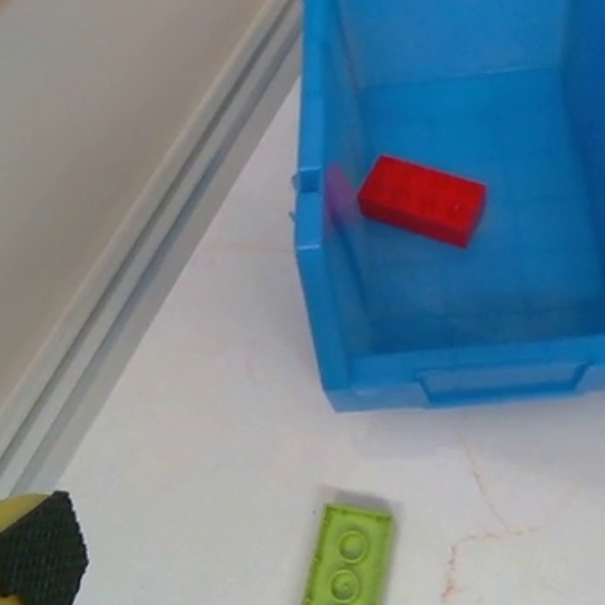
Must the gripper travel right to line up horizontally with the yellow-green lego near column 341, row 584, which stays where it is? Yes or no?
No.
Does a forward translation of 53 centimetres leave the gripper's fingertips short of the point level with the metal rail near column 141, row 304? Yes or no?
No.
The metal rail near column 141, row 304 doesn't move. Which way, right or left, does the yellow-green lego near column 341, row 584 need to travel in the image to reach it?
left
